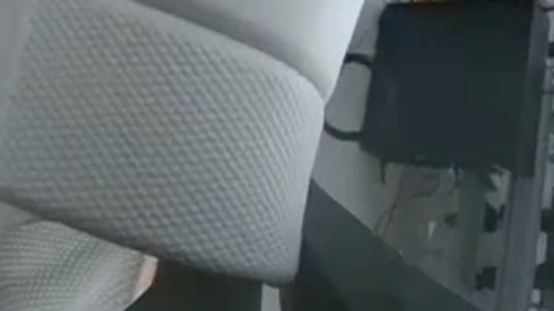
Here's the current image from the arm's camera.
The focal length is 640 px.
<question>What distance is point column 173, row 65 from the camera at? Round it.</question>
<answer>3 in.</answer>
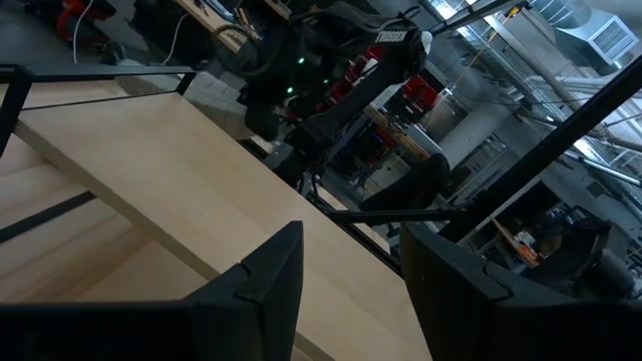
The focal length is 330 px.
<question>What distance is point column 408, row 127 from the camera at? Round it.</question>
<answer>95 in.</answer>
